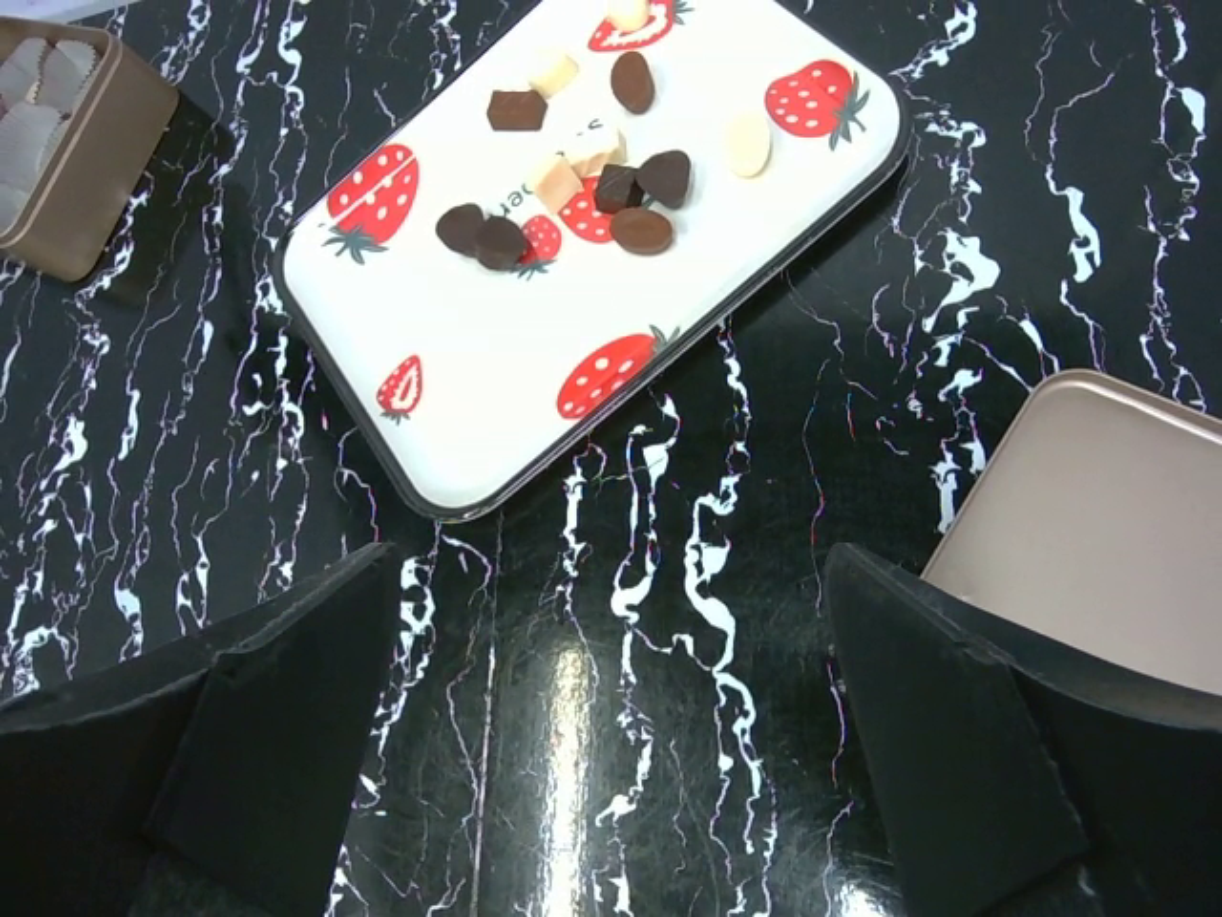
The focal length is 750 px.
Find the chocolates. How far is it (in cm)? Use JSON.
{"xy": [573, 182], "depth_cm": 45.6}
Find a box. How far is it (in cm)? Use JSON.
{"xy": [58, 142], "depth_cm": 53.9}
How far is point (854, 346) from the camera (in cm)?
38.7
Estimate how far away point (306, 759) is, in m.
0.106
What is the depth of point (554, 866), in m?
0.368
